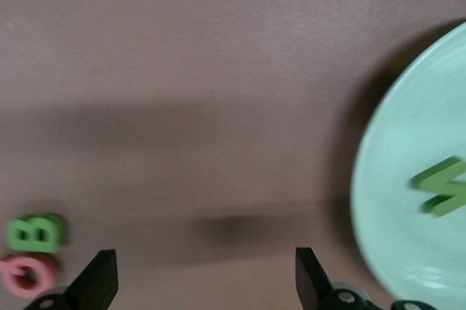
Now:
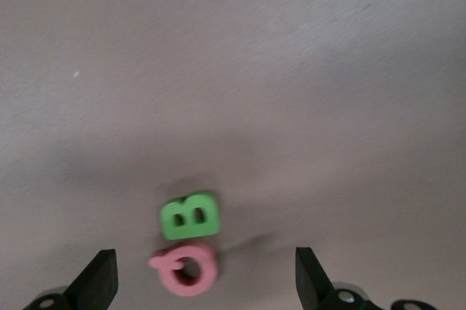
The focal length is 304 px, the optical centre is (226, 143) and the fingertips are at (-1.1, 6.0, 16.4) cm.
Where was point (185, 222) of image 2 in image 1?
[28, 238]
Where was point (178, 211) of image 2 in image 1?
[23, 227]
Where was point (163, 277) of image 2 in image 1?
[3, 278]
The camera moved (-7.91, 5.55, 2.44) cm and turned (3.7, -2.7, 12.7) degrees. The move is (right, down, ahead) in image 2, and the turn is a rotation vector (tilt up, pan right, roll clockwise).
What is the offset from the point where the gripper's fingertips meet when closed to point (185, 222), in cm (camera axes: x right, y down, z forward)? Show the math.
Match in image 1: (28, 238)
Lens distortion: small
With the camera's turn undone = (28, 238) rotated by (-3.7, 2.7, -12.7) degrees = (70, 297)
Parallax in x = 70 - 185 = -115 px
Pixels from centre = 70 - 226 = -156 px
Depth = (focal length · move right - pixels from centre · move ahead) / parallax = (304 · (-7.91) - (-156) · 2.44) / (-115) = (-2404.64 - (-380.64)) / (-115) = -2024 / (-115) = 17.6 cm
Right of the camera = (x - centre x) · depth / focal length = (185 - 226) · 17.6 / 304 = -2.4 cm
Down from the camera = (y - centre y) · depth / focal length = (222 - 143) · 17.6 / 304 = 4.6 cm
Offset = (right, down, depth) - fingertips = (-2.4, 4.6, 17.6) - (-1.1, 6.0, 16.4) = (-1.3, -1.4, 1.2) cm
Would the fingertips close on that exact spot? maybe
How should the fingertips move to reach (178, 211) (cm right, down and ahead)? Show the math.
Match in image 1: (23, 227)
Lens distortion: small
With the camera's turn undone = (23, 227) rotated by (-3.7, 2.7, -12.7) degrees = (64, 287)
Parallax in x = 64 - 178 = -114 px
Pixels from centre = 64 - 226 = -162 px
Depth = (focal length · move right - pixels from centre · move ahead) / parallax = (304 · (-7.91) - (-162) · 2.44) / (-114) = (-2404.64 - (-395.28)) / (-114) = -2009.36 / (-114) = 17.6 cm
Right of the camera = (x - centre x) · depth / focal length = (178 - 226) · 17.6 / 304 = -2.8 cm
Down from the camera = (y - centre y) · depth / focal length = (211 - 143) · 17.6 / 304 = 3.9 cm
Offset = (right, down, depth) - fingertips = (-2.8, 3.9, 17.6) - (-1.1, 6.0, 16.4) = (-1.7, -2.1, 1.2) cm
Would the fingertips close on that exact spot? no
